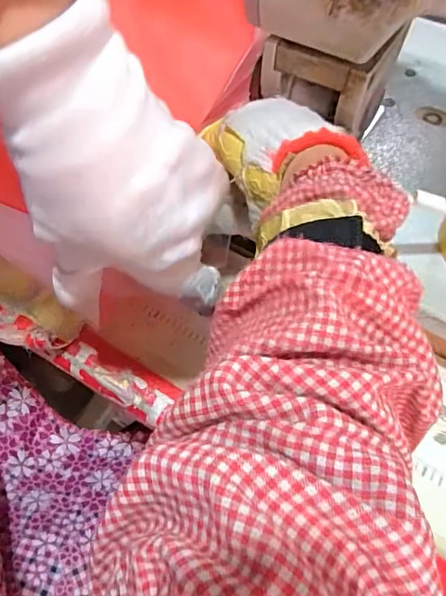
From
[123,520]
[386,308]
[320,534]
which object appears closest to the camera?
[320,534]

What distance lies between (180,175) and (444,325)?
0.20 meters

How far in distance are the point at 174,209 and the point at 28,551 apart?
32.4 cm

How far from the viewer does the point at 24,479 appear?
1.378ft

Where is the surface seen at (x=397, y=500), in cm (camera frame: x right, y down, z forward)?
(4.4, 5.3, 12.5)

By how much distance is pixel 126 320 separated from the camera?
1.093 feet

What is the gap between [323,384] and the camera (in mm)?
147

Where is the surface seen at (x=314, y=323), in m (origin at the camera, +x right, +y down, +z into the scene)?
(0.030, 0.009, 0.162)

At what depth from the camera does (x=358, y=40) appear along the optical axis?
0.877 ft

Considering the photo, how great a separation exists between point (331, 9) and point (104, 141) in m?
0.17

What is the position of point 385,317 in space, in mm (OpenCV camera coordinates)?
(57, 8, 174)

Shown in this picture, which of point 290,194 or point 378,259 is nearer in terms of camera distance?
point 378,259

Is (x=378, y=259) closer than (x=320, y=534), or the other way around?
(x=320, y=534)

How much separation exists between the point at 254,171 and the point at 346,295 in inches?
4.17

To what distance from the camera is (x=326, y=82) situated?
307 millimetres

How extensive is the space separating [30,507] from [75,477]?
0.05 metres

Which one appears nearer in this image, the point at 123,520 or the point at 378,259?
the point at 123,520

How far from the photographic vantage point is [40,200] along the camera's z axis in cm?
16.9

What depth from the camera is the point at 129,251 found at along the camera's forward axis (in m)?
0.18

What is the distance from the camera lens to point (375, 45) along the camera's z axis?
26.6 cm

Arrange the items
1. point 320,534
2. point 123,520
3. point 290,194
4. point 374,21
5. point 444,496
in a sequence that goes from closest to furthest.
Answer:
1. point 320,534
2. point 123,520
3. point 290,194
4. point 374,21
5. point 444,496

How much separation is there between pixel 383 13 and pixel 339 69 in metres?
0.05

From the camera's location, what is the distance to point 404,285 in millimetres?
184
